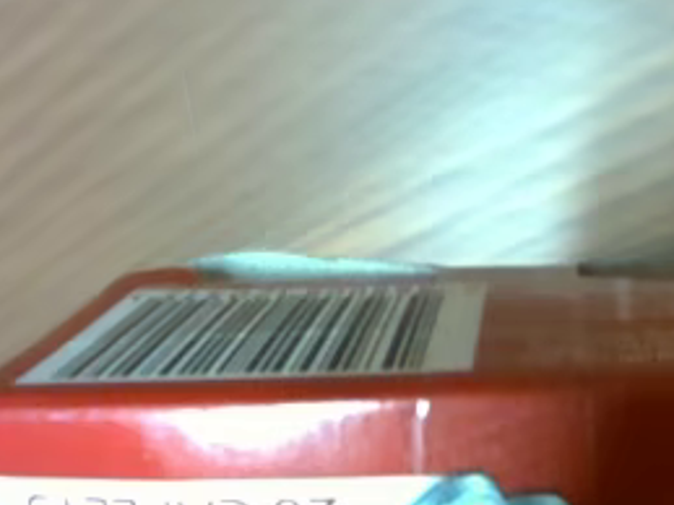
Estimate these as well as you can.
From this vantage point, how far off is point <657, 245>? 8.4 inches
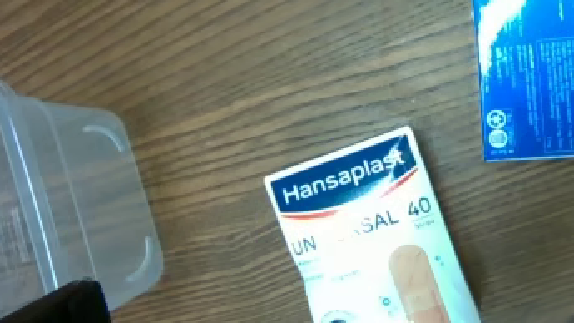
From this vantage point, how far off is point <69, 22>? 14.2 inches
